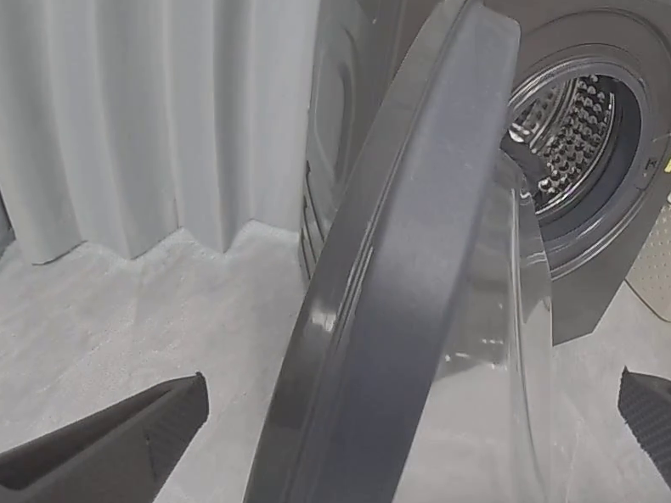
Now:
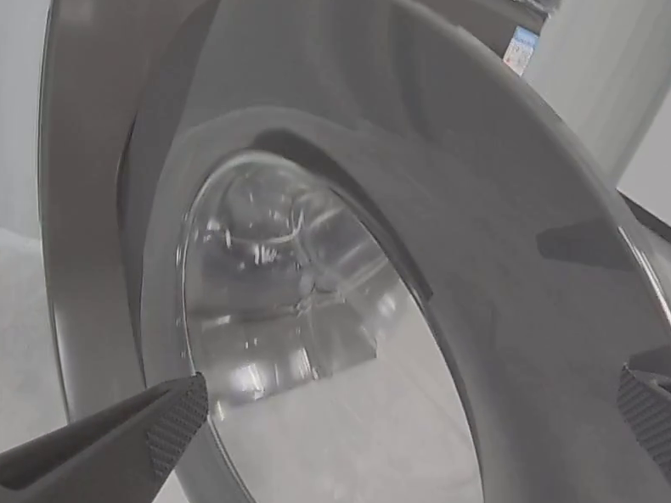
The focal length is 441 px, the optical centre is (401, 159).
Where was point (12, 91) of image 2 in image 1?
[275, 107]
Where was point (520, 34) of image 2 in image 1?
out of view
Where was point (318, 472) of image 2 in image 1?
[541, 430]
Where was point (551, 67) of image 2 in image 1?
out of view
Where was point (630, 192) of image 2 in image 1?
out of view
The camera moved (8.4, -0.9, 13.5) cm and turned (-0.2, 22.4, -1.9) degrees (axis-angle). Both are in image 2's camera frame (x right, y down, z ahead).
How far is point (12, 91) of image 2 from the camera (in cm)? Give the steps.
Match in image 1: (275, 107)
Lens distortion: too large to triangulate
Depth ≈ 60.2 cm
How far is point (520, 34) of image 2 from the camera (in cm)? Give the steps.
Match in image 1: out of view, so can't triangulate
Depth ≈ 59.3 cm
